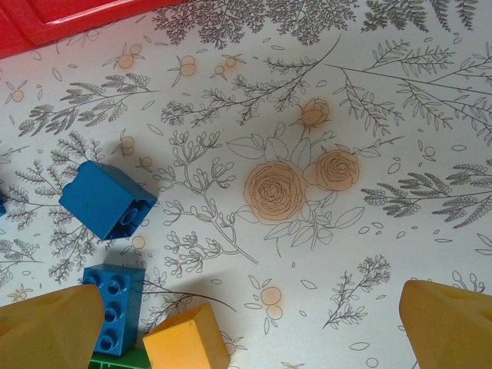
Operator: If someone looked at this image through the back of the sheet, on which side of the orange-yellow brick at (185, 343) would they see the tilted blue brick at (108, 200), right or left?
Robot: Right
Operator: Relative to the tilted blue brick at (108, 200), is a rightward gripper move in the camera view a move toward or away from it?
Robot: Away from
